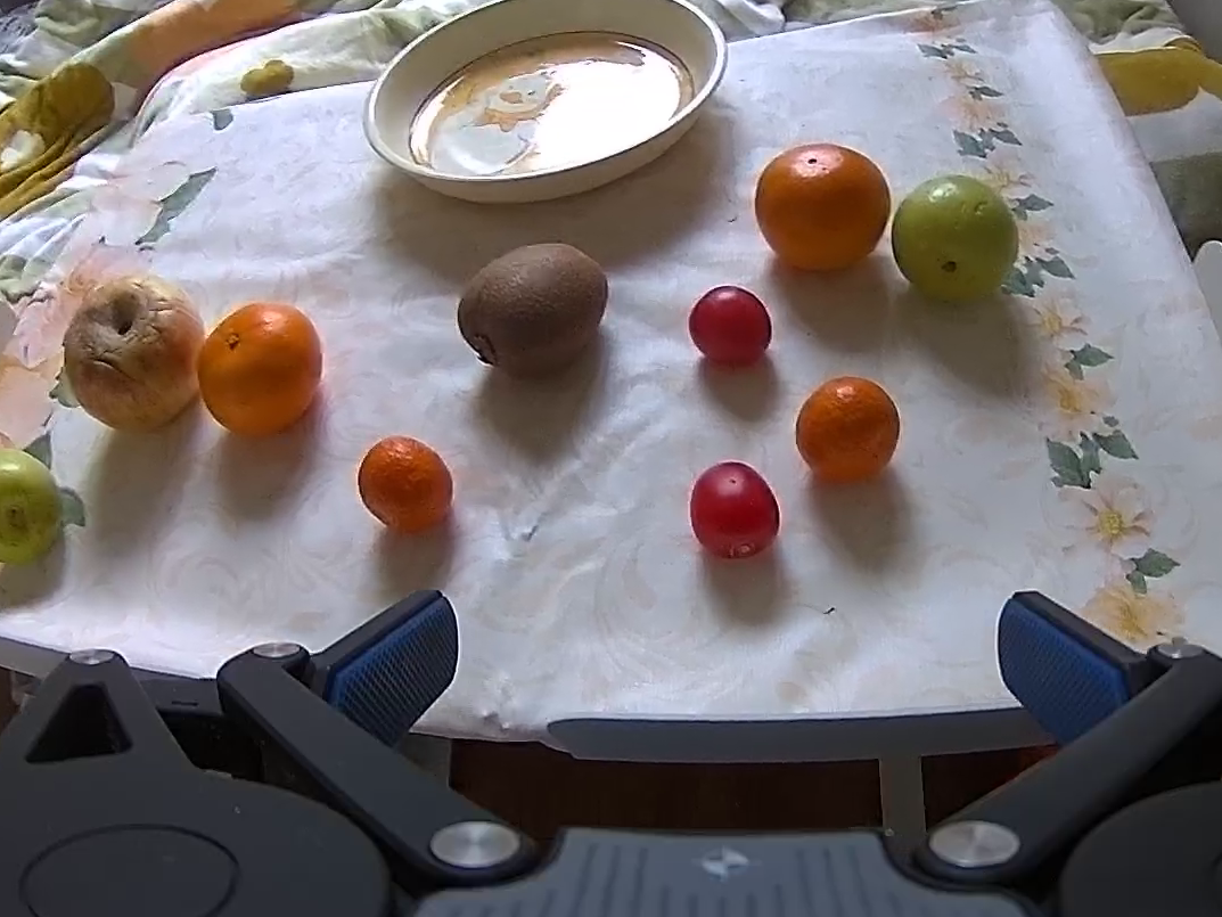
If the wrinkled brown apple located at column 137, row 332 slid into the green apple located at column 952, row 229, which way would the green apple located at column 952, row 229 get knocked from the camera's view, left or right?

right

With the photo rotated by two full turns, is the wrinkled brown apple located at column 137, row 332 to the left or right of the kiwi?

left

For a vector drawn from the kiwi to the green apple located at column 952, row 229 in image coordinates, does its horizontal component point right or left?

right

